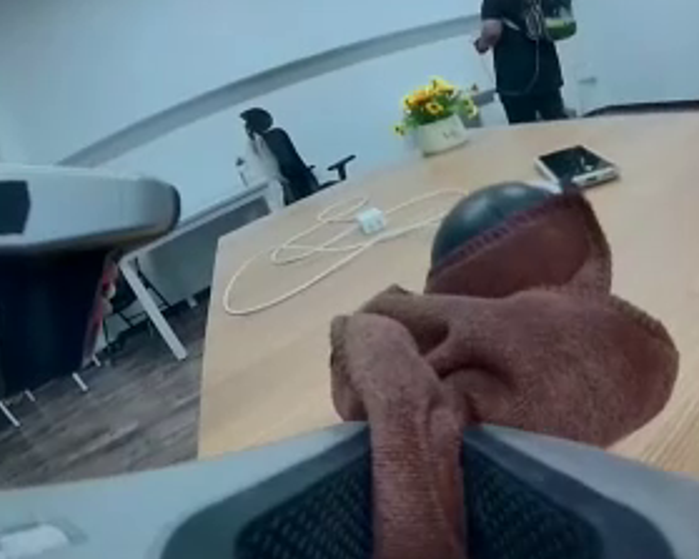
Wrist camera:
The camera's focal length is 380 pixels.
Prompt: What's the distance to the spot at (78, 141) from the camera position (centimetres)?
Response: 244.2 centimetres

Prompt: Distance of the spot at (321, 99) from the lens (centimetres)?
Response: 282.2 centimetres

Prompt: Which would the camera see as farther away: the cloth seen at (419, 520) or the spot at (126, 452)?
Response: the spot at (126, 452)

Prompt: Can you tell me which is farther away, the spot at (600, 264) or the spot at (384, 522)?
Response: the spot at (600, 264)

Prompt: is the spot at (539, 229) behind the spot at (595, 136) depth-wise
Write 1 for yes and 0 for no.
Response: 0

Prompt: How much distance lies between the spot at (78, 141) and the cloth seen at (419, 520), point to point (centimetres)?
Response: 325.4 centimetres

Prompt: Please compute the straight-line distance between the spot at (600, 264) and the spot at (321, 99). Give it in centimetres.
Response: 307.8 centimetres

